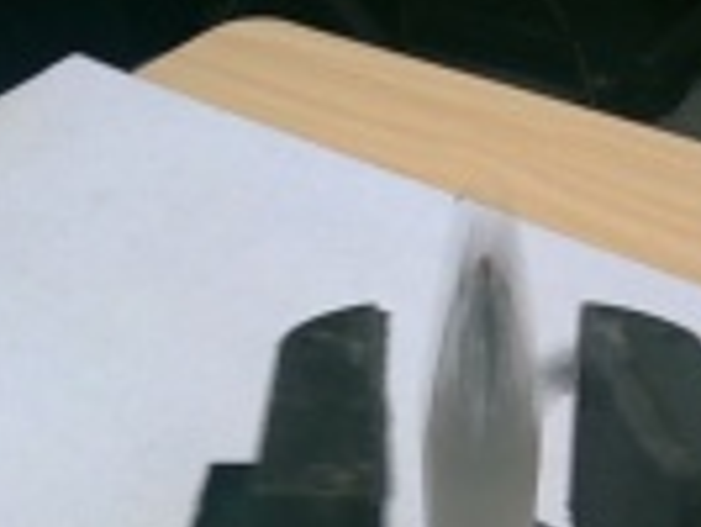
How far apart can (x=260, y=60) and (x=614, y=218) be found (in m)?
0.186

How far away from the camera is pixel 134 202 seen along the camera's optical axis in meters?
0.390

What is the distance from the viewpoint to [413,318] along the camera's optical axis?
327mm

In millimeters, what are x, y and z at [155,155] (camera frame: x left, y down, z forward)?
(69, -38, 414)

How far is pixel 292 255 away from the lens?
0.356 meters

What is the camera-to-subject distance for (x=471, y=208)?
0.363 m

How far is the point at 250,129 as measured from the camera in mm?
424

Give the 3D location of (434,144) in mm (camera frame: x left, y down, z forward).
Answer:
(-32, -44, 433)

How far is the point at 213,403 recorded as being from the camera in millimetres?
308

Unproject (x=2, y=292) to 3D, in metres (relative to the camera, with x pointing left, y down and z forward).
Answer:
(0.108, 0.009, 0.358)

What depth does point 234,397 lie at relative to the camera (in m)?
0.308

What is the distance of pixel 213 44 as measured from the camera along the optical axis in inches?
20.30

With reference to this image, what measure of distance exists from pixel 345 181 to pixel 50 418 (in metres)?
0.131

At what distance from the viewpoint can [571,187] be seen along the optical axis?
401 millimetres

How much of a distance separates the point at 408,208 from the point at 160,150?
10.1 cm
